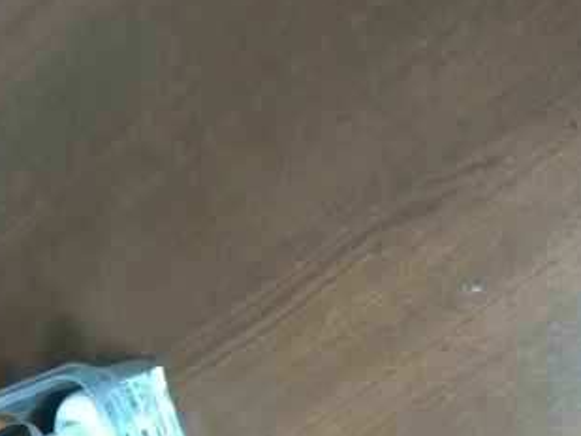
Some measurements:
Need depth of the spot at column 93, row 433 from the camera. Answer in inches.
Approximately 13.7 inches

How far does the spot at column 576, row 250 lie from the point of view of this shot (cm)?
Approximately 38.0 centimeters

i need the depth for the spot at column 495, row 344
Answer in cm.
Approximately 39.0 centimeters

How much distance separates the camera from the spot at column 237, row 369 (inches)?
Approximately 17.1 inches

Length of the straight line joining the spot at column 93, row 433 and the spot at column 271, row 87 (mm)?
Approximately 253 millimeters

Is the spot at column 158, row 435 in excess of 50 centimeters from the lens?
No

